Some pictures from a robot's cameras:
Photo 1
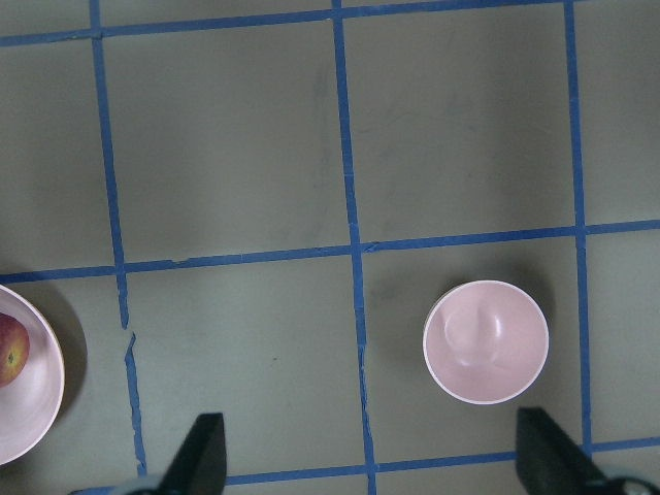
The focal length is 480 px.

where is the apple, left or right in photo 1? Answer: left
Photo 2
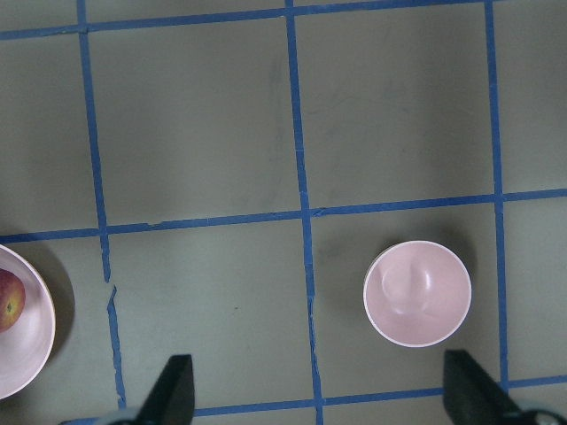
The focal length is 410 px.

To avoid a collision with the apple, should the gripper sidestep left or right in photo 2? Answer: right
